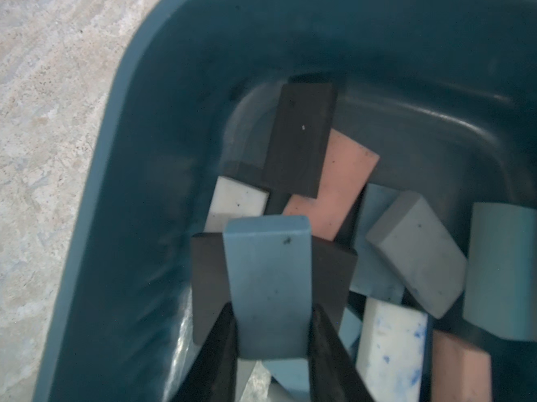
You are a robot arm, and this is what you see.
Between the white sleeved eraser at (391, 350) and the speckled blue eraser at (267, 243), which is at greater depth? Reply in plain English.
=> The white sleeved eraser, by depth.
